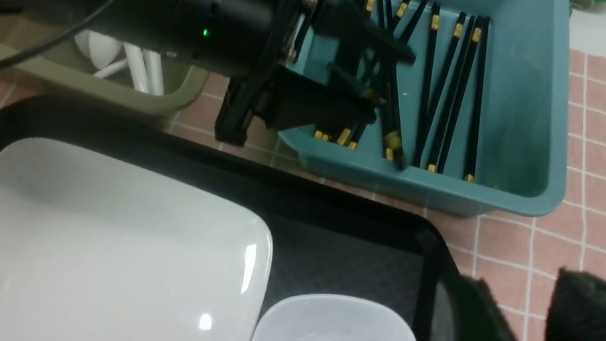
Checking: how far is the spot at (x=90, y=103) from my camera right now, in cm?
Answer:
Around 50.0 centimetres.
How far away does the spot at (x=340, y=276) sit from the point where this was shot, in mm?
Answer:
The spot at (x=340, y=276) sits about 494 millimetres away.
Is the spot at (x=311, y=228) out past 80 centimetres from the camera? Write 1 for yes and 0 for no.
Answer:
0
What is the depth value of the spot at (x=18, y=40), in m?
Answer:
Estimated at 0.545 metres.
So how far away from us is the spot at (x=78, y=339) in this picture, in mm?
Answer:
The depth is 436 millimetres.
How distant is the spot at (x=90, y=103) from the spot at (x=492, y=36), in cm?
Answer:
That's roughly 41.3 centimetres.
